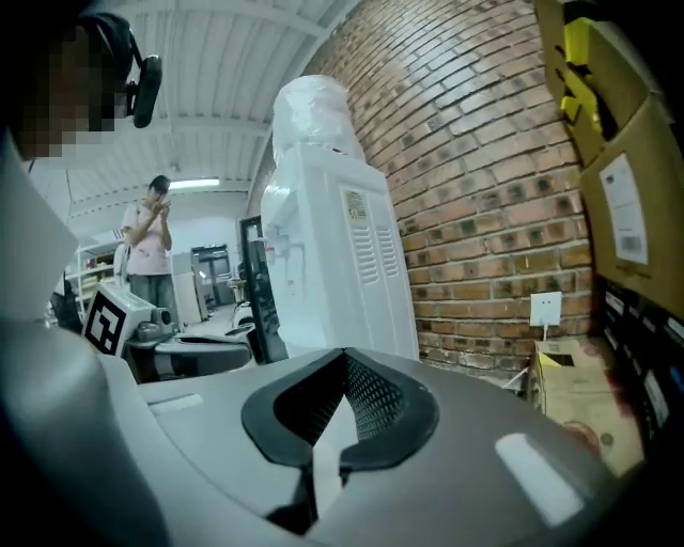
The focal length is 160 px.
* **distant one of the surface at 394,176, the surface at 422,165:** the surface at 394,176
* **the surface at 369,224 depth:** 14 inches
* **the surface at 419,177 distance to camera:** 18 inches
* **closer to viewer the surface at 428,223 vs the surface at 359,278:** the surface at 359,278
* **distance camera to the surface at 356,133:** 25 inches
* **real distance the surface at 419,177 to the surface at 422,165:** 2 inches
